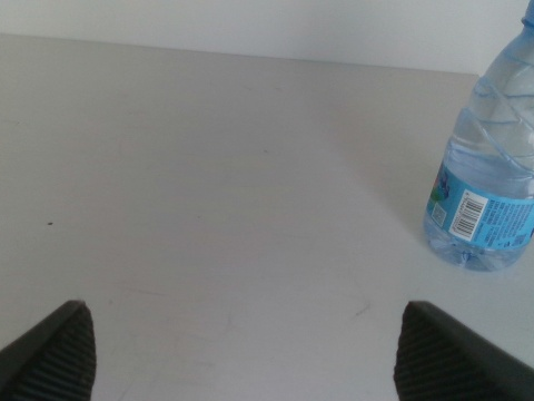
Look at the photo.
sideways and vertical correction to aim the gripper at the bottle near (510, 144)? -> right 15.2 centimeters, up 0.3 centimeters
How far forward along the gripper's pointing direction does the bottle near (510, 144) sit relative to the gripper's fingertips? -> around 17.4 centimeters
